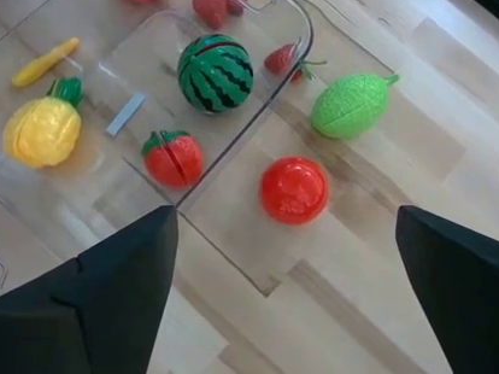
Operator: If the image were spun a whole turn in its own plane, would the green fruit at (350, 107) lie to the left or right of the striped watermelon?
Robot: right
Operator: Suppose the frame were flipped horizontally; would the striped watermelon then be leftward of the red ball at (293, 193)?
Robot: no
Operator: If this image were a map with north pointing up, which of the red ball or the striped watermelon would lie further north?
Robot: the striped watermelon
